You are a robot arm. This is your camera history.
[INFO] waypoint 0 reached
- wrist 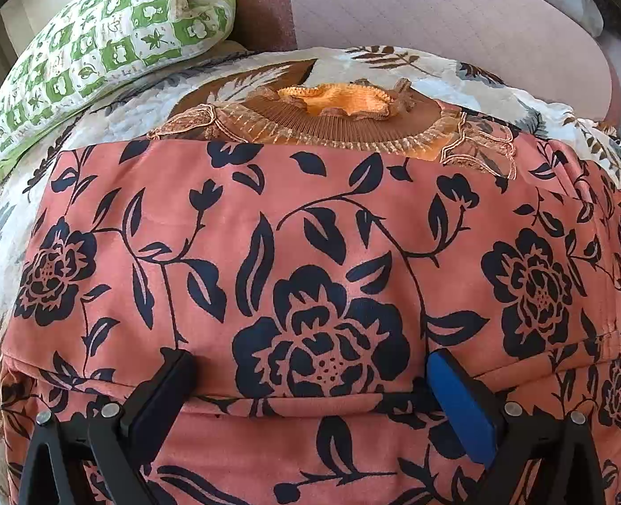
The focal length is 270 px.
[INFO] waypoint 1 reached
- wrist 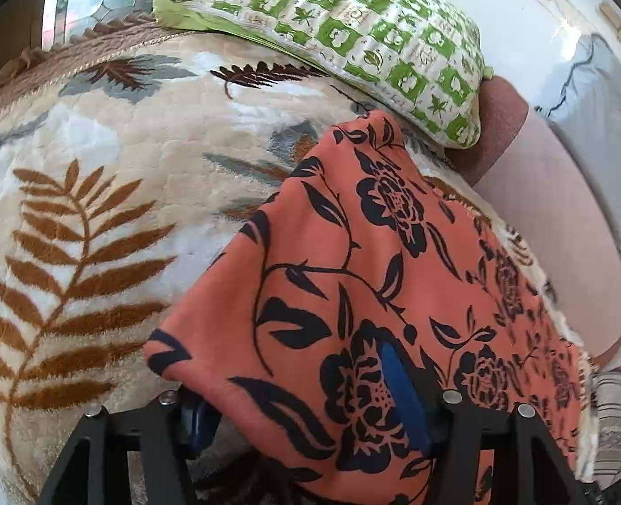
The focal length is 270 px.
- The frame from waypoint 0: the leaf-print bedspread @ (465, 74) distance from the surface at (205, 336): 40cm
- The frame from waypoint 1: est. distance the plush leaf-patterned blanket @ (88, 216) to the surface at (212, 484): 15cm
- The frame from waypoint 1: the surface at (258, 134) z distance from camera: 21cm
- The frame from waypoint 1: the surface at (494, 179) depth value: 39cm
